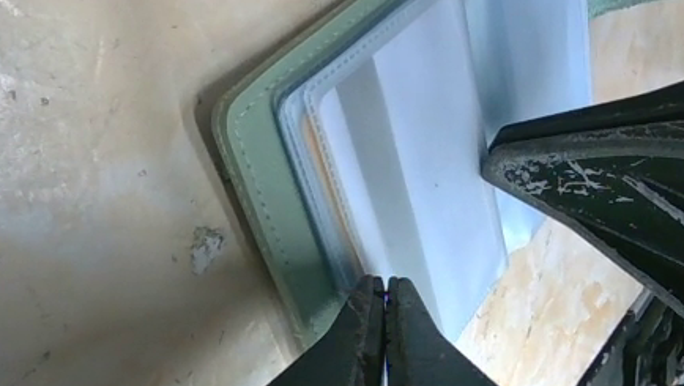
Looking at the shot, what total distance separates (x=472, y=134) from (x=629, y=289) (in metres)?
0.239

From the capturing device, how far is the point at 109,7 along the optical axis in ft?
0.340

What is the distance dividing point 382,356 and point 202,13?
0.210 ft

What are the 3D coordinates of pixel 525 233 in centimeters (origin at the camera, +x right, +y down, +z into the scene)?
(6.0, 1.3, 21.9)

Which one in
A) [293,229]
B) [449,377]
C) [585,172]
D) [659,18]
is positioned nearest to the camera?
[449,377]

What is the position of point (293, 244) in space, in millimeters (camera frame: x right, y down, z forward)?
(-9, 10, 137)

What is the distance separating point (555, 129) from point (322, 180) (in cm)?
6.7

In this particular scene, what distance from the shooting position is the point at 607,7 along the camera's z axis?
235mm

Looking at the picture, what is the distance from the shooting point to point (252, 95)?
12.3 cm

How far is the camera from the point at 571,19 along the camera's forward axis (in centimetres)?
22.1

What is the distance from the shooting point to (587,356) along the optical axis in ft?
1.077

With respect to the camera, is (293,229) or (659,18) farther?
(659,18)

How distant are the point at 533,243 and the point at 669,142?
4.07 inches

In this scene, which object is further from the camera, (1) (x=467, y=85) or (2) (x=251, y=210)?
(1) (x=467, y=85)

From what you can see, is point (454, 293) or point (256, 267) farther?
point (454, 293)

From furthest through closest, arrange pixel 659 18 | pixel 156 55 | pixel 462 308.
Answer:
pixel 659 18 > pixel 462 308 > pixel 156 55

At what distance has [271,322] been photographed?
0.143 metres

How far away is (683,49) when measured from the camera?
0.373 meters

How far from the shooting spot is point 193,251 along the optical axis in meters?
0.124

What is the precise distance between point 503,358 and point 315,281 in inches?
5.07

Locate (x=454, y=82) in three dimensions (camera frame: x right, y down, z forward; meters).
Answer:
(0.028, -0.027, 0.169)

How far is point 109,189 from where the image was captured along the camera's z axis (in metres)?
0.109

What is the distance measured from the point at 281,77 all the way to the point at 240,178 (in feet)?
0.067
